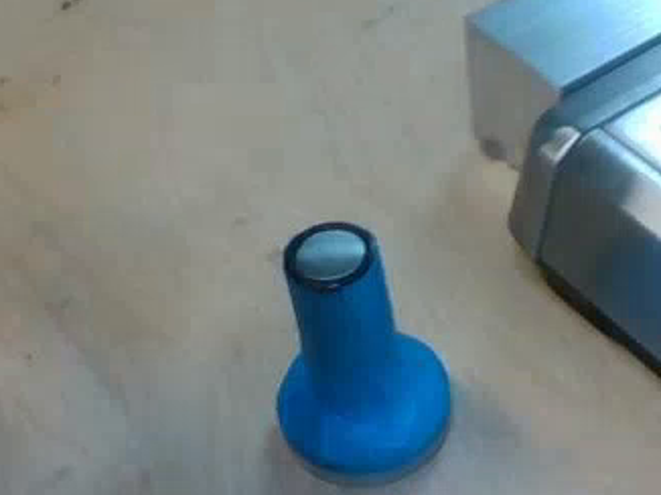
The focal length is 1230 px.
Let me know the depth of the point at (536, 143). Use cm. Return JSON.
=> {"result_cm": 36.4}
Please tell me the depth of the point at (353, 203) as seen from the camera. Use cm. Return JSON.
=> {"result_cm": 43.0}
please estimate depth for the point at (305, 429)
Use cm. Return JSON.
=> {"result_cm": 34.3}
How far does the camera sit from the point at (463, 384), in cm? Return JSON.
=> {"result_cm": 36.7}
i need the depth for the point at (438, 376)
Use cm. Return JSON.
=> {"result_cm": 35.0}
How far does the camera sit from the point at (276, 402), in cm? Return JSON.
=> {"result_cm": 35.8}
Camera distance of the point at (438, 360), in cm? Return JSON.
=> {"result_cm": 35.8}
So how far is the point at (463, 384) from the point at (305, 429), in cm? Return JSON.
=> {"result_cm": 5.3}
